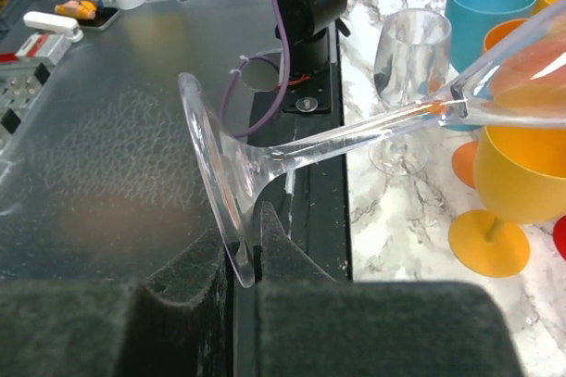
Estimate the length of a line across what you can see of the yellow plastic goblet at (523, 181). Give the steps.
Real size ≈ 7.7 cm
Edges: (480, 142), (560, 214)
Apparent size = √((560 - 480)² + (214 - 142)²) = 108 px
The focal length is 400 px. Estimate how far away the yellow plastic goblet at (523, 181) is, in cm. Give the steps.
Depth = focal length · real size / apparent size = 400 · 7.7 / 108 = 28.5 cm
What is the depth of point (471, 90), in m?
0.130
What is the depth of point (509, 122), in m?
0.129
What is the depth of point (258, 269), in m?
0.085
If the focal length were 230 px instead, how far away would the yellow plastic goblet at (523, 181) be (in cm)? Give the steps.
Depth = focal length · real size / apparent size = 230 · 7.7 / 108 = 16.4 cm
